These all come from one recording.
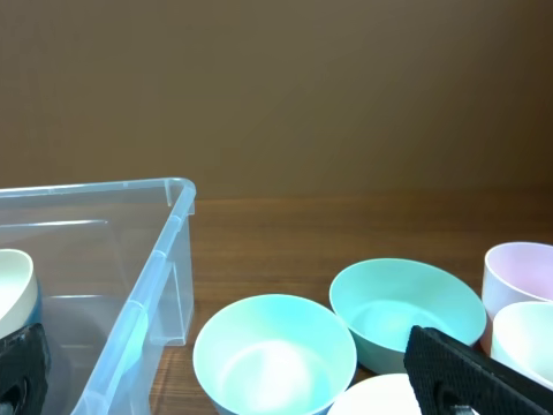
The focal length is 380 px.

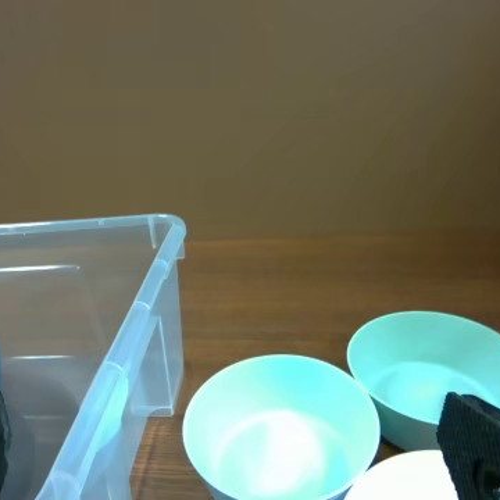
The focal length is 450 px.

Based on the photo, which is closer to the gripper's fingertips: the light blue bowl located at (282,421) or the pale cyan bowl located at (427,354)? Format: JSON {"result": "light blue bowl"}
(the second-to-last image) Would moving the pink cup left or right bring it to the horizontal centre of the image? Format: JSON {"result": "left"}
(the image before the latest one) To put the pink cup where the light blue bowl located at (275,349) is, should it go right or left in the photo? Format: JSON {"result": "left"}
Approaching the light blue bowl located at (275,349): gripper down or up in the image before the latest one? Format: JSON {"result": "down"}
